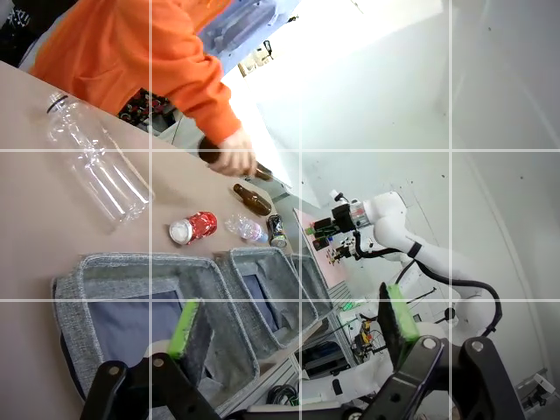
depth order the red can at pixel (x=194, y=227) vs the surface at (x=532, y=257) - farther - the surface at (x=532, y=257)
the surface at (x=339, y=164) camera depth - 3679 mm
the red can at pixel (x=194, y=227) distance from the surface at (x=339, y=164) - 3255 mm
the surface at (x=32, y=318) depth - 256 mm
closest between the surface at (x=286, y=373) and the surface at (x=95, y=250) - the surface at (x=95, y=250)
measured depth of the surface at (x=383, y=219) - 948 mm
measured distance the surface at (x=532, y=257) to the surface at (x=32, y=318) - 3611 mm
